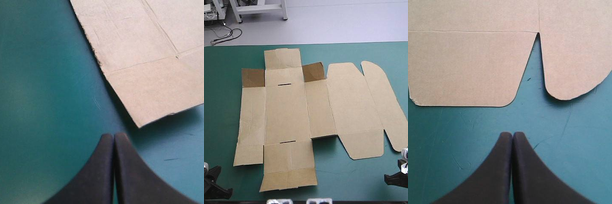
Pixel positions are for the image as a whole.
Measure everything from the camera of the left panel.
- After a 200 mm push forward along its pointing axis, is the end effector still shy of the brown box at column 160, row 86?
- No.
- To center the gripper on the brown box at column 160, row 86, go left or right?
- Right, as far as I can tell.
